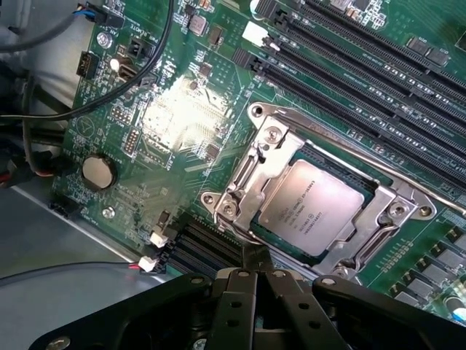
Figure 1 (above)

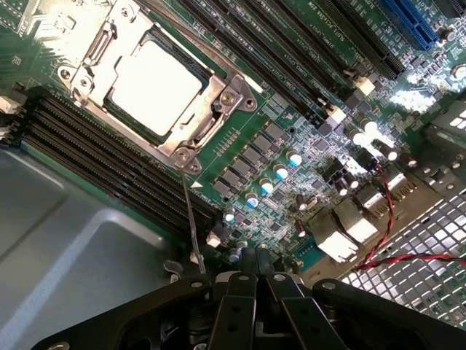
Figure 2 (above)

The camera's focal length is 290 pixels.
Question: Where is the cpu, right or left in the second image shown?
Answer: left

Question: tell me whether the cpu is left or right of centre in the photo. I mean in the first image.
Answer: right

